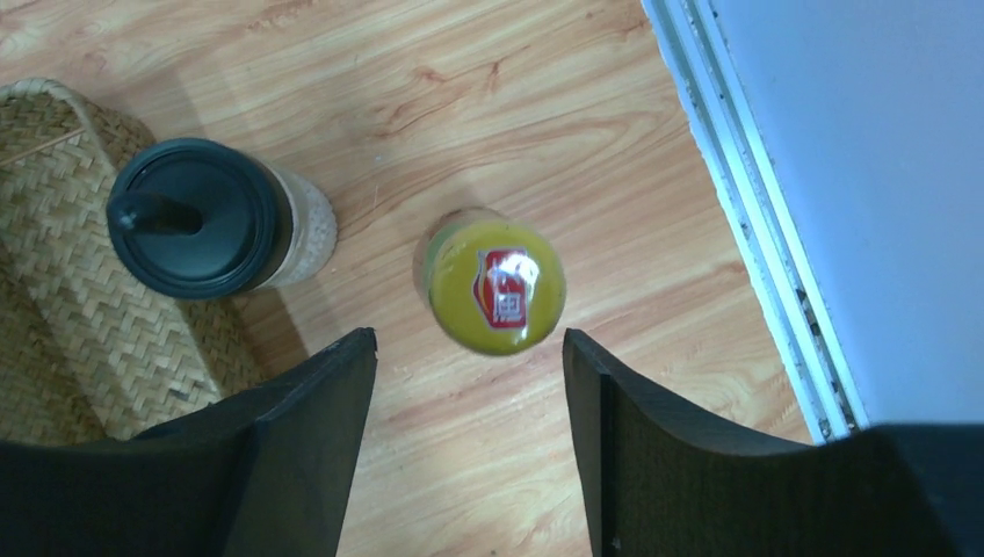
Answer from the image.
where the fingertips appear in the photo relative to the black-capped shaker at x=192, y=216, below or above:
Below.
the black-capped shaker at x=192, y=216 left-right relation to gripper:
Left.
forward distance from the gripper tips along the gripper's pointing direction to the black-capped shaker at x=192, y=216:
5 cm.
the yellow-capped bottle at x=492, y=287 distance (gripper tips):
4 cm.
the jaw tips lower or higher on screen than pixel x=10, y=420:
Higher.
